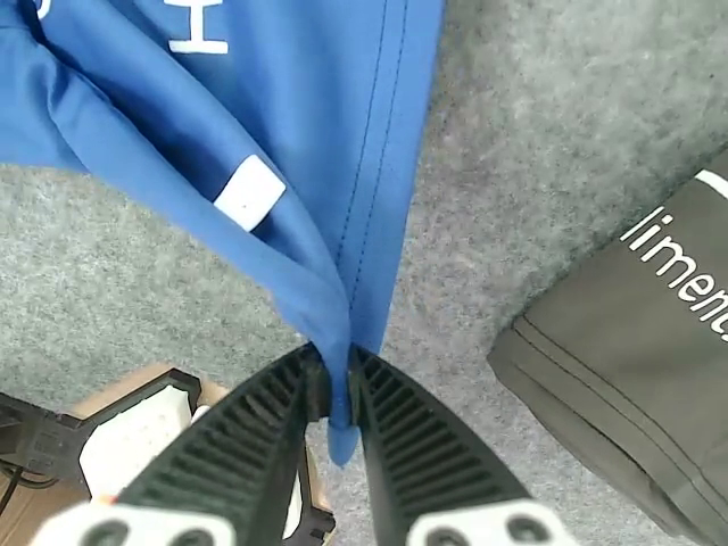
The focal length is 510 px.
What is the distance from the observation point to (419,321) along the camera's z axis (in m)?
0.230

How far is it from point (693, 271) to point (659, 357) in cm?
3.8

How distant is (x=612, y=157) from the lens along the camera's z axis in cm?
20.0

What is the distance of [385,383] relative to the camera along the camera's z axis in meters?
0.116

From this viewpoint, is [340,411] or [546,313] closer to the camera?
[340,411]

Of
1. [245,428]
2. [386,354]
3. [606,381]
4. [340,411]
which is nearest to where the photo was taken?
[245,428]

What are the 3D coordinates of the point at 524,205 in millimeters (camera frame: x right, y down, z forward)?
(61, -28, 208)

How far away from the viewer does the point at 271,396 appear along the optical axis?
11.0 cm

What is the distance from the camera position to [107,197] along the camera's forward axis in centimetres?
20.7

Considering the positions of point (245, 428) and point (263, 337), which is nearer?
point (245, 428)

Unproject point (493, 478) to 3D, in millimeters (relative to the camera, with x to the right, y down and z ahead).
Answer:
(20, 35, 87)

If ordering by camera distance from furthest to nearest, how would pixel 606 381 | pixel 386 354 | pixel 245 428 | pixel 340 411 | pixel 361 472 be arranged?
pixel 361 472
pixel 386 354
pixel 606 381
pixel 340 411
pixel 245 428

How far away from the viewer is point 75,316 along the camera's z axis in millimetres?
230

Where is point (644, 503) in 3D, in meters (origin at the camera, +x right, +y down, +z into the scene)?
(0.122, 0.105, 0.234)

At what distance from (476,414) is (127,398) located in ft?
0.554

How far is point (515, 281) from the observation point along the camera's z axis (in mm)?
222

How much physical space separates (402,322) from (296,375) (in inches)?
4.43

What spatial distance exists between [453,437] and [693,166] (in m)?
0.168

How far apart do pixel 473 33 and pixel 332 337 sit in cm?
12.1

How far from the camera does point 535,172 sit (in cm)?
20.2

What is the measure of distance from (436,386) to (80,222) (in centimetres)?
17.1

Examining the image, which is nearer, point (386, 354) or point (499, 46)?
point (499, 46)

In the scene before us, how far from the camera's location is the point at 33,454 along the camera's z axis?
0.856 feet
